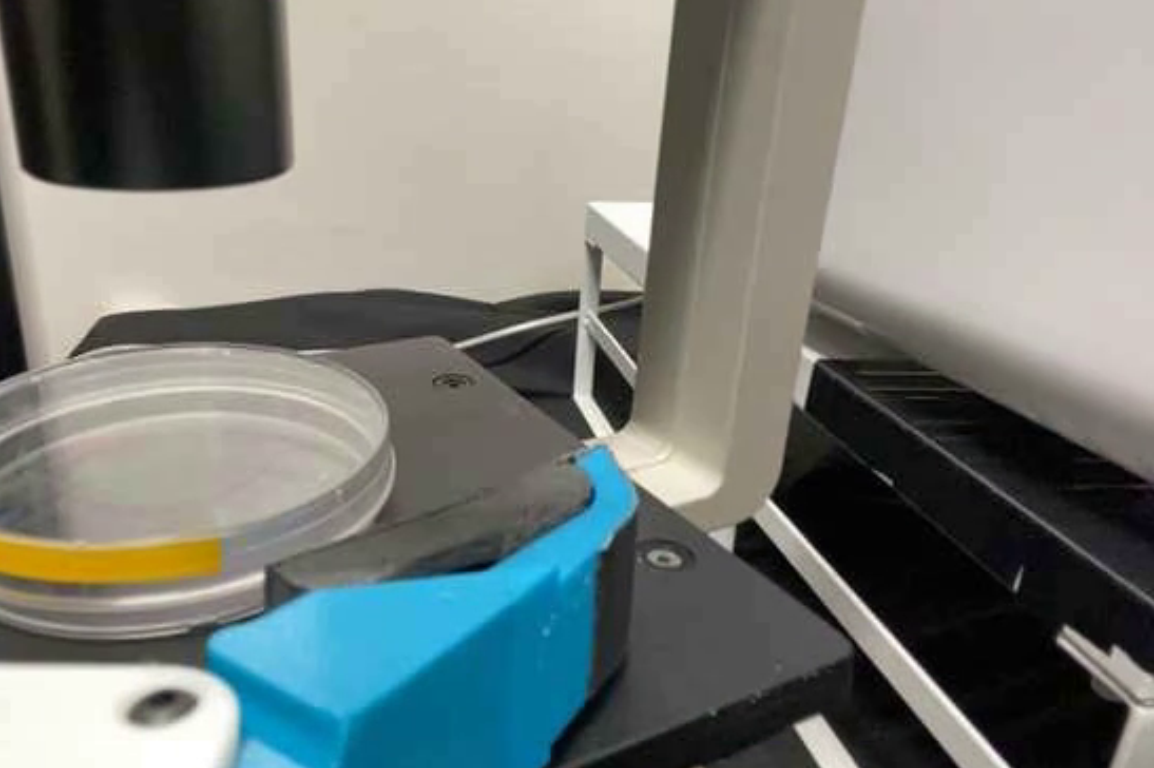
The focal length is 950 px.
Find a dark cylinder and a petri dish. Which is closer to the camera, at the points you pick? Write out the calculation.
Dark cylinder: at (148, 34), depth ≈ 13.8 cm
Petri dish: at (157, 475), depth ≈ 18.2 cm
Comparison: 13.8 < 18.2
Closer: dark cylinder
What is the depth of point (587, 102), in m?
0.923
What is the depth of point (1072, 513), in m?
0.261
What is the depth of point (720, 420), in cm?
24.6
